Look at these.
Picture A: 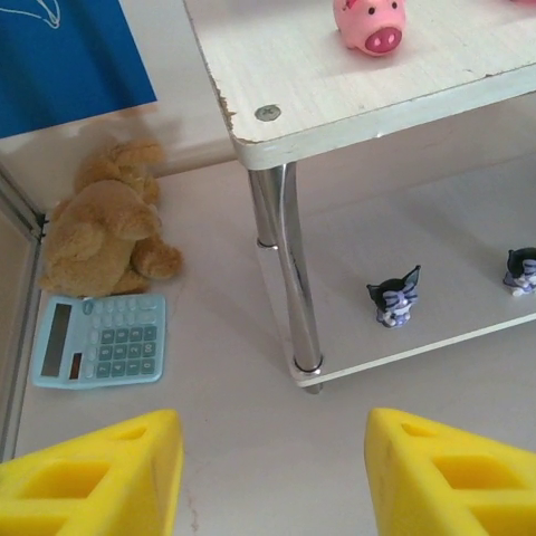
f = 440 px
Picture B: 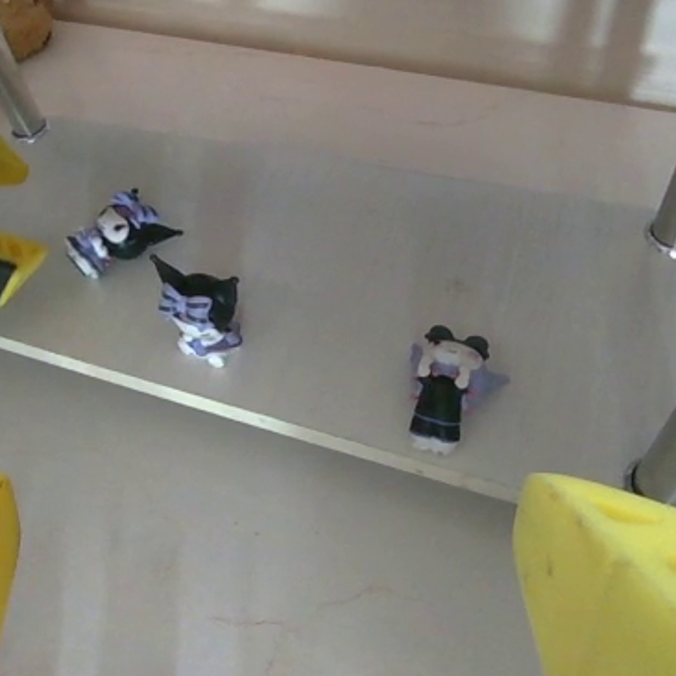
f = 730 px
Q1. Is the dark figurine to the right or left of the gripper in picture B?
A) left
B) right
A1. B)

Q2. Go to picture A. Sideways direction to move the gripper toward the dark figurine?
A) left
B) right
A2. B)

